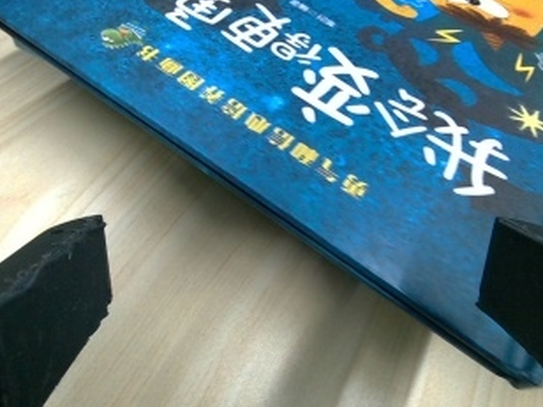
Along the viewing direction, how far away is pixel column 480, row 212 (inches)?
It's roughly 4.7 in from the lens.
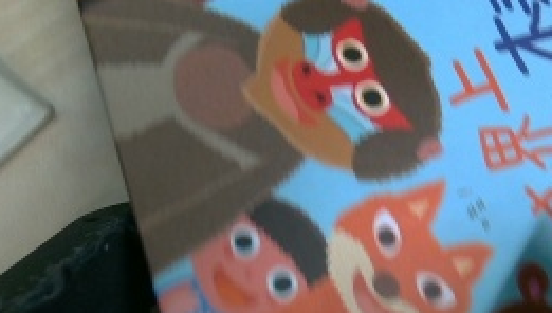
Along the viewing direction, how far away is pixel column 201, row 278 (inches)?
It's roughly 3.0 in from the lens.
